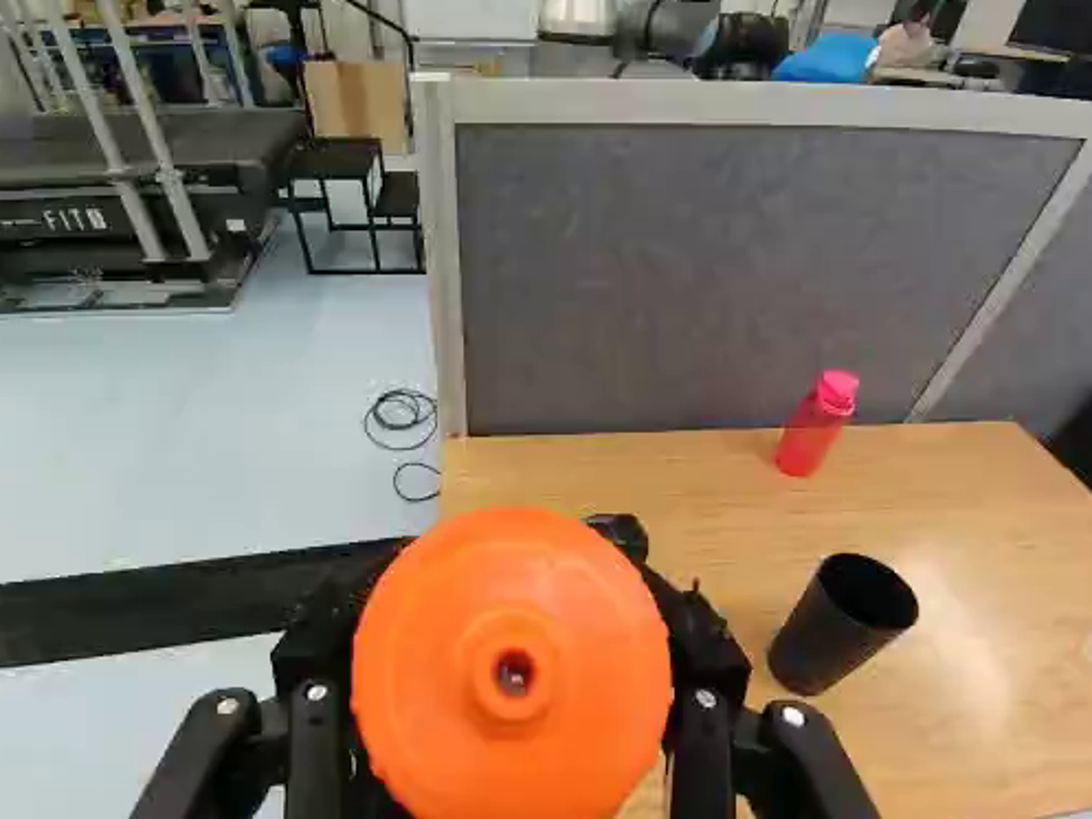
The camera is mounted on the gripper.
1. Whats the length of the plain tapered black tumbler at 814,653
Answer in inches.
approx. 6.7 inches
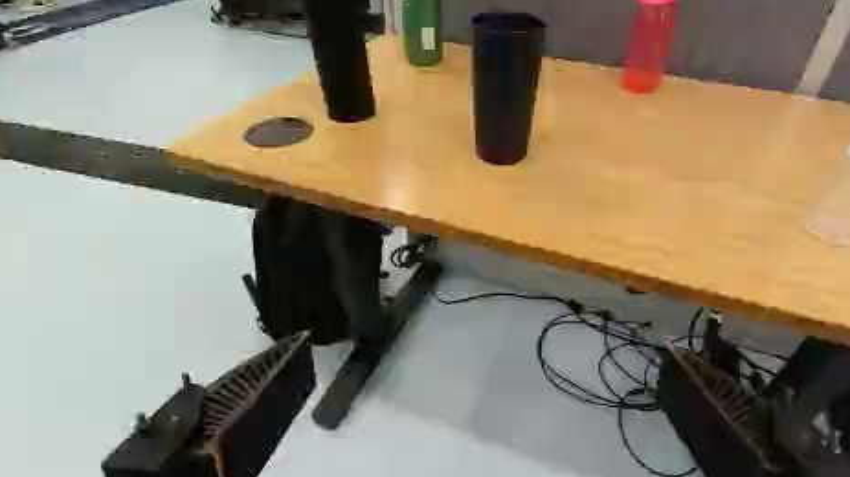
2. Whats the length of the dark cup at 507,39
Answer in inches.
approx. 6.9 inches
